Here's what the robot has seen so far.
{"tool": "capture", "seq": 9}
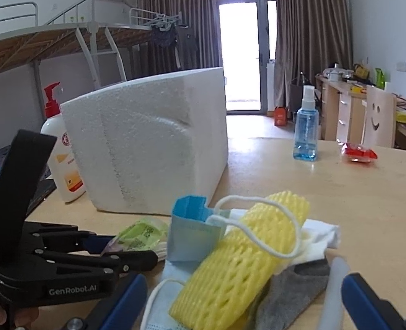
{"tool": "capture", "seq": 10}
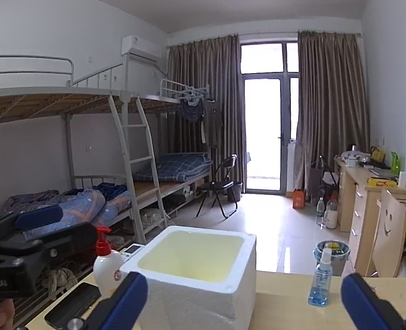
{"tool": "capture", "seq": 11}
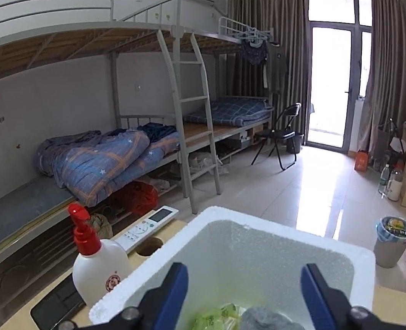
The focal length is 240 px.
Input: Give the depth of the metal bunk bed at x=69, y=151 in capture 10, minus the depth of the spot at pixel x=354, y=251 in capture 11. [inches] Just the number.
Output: 88.6
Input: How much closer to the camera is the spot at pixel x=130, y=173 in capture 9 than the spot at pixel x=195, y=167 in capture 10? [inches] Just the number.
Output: 125.1
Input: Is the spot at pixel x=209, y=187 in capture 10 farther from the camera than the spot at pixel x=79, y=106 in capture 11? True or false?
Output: true
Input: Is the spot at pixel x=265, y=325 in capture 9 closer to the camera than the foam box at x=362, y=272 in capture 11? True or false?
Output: true
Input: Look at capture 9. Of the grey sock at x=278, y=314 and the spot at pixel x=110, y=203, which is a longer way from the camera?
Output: spot at pixel x=110, y=203
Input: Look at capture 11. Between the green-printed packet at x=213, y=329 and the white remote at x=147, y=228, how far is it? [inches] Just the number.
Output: 11.5
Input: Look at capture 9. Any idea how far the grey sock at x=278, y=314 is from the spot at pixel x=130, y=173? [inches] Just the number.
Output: 8.2
